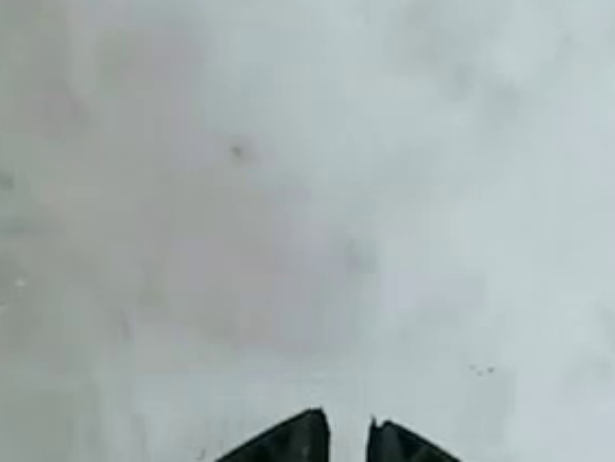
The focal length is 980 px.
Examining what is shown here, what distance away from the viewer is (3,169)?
0.466ft

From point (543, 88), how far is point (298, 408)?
0.057m

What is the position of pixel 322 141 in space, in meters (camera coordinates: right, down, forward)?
(0.002, -0.012, 0.137)

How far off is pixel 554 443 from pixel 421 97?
0.176 ft

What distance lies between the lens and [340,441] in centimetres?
14.4

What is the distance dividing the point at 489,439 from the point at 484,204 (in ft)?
0.114

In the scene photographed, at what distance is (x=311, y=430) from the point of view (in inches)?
5.05

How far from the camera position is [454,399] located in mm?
141

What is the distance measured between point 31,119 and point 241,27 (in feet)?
0.102

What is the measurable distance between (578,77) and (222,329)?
0.061 m

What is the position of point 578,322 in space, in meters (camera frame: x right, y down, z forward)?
(0.039, 0.013, 0.138)

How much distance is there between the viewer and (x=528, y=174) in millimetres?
135

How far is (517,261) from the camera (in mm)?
137

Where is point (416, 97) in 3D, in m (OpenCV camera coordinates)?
(0.015, -0.018, 0.135)

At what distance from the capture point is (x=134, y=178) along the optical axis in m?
0.140

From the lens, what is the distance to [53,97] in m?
0.140

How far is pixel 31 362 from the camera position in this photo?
0.146 m
